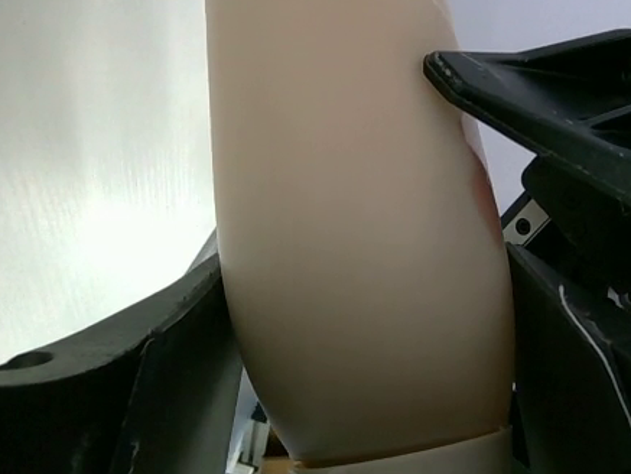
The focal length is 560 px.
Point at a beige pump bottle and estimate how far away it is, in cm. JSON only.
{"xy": [342, 190], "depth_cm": 10.8}
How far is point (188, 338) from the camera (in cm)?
8.2
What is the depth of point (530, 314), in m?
0.09
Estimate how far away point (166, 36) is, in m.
0.23
